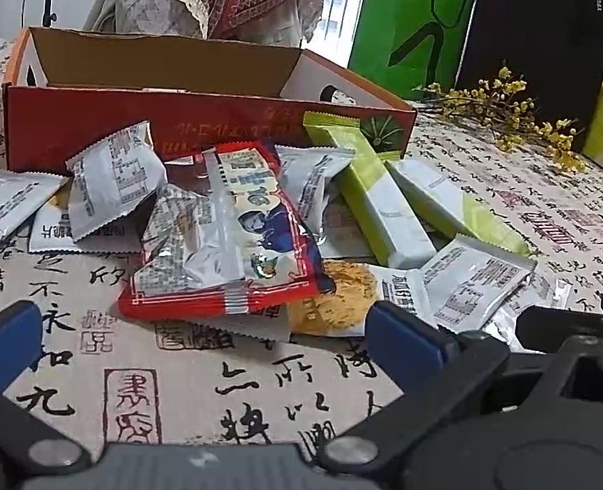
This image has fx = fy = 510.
(1) Looking at this photo, what's the depth of the box at x=107, y=110?
Solution: about 0.30 meters
(2) Pixel x=358, y=49 or pixel x=428, y=144: which one is nearer the camera?
Solution: pixel x=428, y=144
(3) Give me the range from the camera to pixel x=319, y=11.
Solution: about 1.38 meters
(4) distance from camera to the red-edged bag at x=230, y=251?
Solution: about 0.24 meters
